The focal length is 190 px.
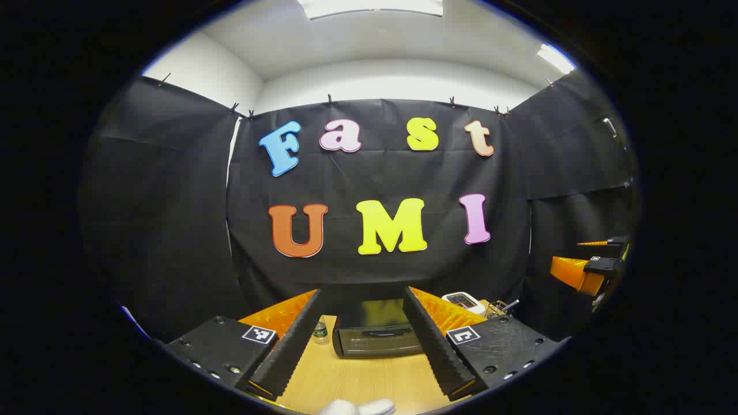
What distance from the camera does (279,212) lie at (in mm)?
847

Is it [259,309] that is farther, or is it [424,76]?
[424,76]

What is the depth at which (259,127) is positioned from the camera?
901 mm

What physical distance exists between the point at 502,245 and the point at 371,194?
78.4 cm

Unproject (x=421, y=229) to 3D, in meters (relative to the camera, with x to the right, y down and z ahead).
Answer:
(0.264, 0.100, 0.859)

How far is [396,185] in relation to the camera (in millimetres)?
902

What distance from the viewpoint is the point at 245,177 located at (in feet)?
2.76

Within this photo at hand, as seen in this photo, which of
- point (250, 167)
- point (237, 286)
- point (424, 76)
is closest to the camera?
point (237, 286)

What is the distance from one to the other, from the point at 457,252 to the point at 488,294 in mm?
392

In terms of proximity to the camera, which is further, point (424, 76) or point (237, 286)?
point (424, 76)

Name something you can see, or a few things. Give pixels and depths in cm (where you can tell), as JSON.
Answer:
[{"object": "water bottle", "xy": [319, 331]}, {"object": "wire basket", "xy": [497, 309]}, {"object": "black electric oven", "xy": [377, 333], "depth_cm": 38.3}]

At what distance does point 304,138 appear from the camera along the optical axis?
2.994ft

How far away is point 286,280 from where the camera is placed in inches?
31.32

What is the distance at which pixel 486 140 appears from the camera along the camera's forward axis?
83.8cm

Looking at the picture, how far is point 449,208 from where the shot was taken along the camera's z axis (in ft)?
2.83

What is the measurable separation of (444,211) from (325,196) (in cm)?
60.2

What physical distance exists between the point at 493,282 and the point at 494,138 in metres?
0.96

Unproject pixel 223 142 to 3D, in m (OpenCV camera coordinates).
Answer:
(-0.816, -0.445, 0.736)
